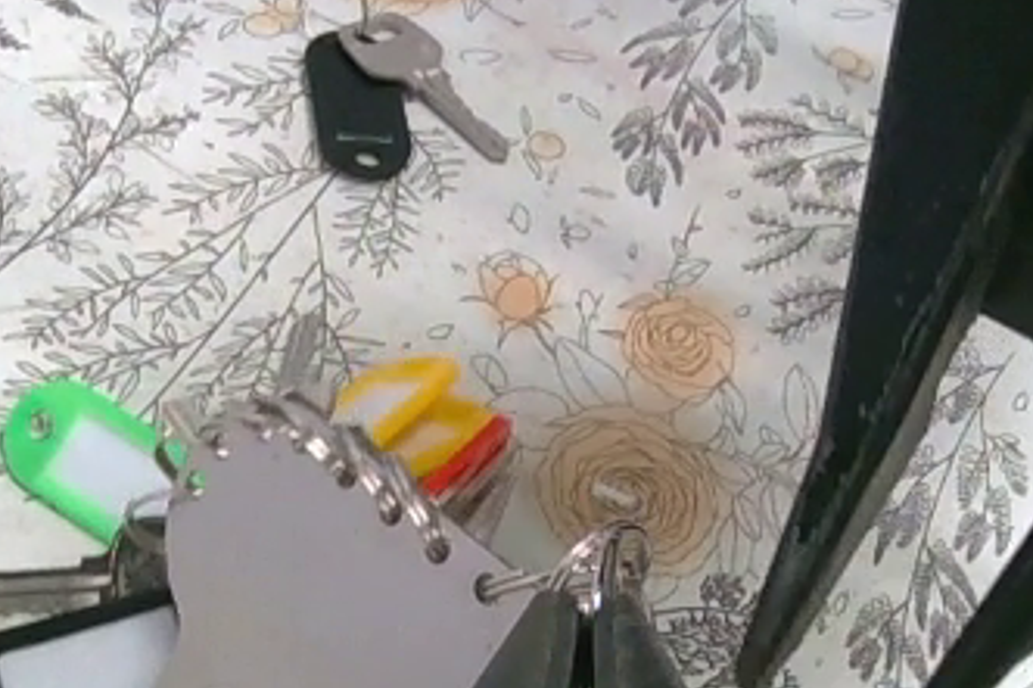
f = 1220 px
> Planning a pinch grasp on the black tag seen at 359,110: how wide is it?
2.2 cm
